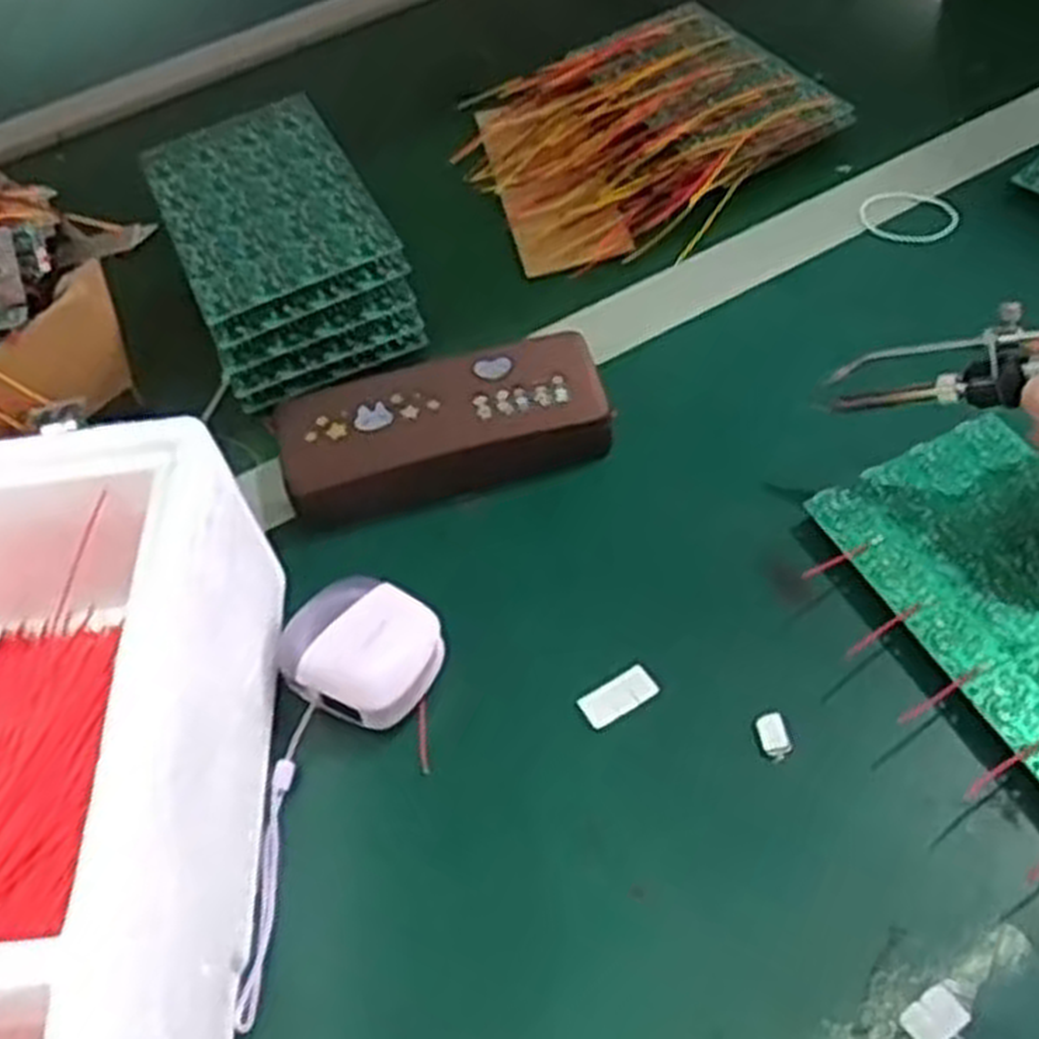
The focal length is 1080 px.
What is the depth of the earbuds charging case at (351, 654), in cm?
43.7
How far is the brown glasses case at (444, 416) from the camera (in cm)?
52.0
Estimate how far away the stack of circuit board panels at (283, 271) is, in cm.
60.9
